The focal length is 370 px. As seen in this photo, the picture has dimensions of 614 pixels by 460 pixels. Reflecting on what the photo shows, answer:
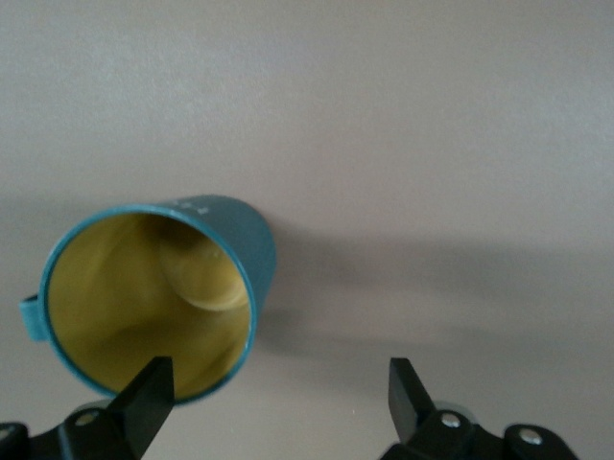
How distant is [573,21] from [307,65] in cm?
15.0

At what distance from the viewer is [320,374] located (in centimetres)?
24.5

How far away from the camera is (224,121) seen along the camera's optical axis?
0.22 m

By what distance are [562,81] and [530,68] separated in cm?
2.0

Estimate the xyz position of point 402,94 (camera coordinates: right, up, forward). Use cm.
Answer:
(5.4, 8.0, 21.4)

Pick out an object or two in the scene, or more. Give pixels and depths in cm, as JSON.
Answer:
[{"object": "cup", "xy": [154, 302], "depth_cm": 21.9}]

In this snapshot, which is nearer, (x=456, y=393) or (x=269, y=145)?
(x=269, y=145)

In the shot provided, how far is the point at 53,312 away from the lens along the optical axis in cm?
14.6

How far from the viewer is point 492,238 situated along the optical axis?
22.7 cm

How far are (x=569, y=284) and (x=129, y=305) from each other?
0.26m

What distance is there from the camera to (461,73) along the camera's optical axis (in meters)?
0.21

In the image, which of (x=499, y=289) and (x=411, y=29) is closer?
(x=411, y=29)

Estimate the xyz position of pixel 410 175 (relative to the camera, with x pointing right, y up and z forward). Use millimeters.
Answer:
(60, 33, 222)

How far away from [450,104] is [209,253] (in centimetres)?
17.0

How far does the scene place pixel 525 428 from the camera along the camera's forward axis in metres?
0.10

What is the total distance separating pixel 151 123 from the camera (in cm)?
22.1

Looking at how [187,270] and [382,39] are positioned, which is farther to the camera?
[187,270]

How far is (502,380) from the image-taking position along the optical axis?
9.52 inches
